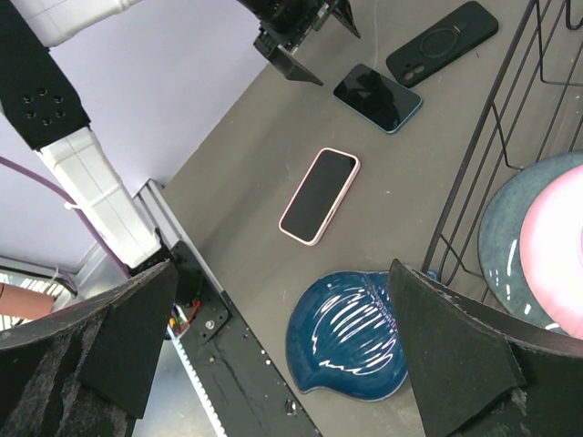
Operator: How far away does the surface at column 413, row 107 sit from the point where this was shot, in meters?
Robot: 0.520 m
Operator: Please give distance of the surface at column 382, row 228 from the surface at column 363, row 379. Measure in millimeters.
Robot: 193 mm
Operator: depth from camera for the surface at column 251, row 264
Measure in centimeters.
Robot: 57.8 cm
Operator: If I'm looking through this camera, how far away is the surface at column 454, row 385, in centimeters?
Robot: 9.2 cm
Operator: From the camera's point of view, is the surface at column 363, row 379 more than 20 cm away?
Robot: Yes
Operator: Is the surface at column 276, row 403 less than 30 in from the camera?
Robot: Yes
